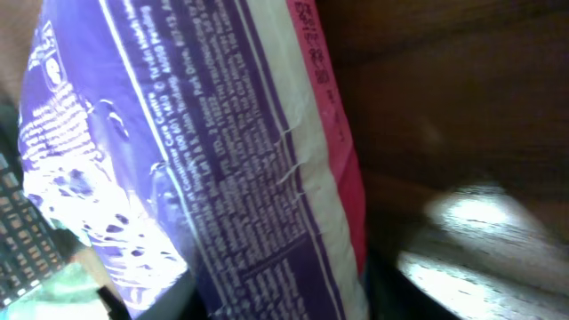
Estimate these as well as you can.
<question>Would the jaws have to travel up or down in the wrist-cam image to be aimed directly at the pink-purple package?</question>
<answer>Move the hand up.</answer>
<question>What's the horizontal offset of the pink-purple package from the tool tip in this view? Use cm.</question>
<answer>For the pink-purple package: 1.7 centimeters left.</answer>
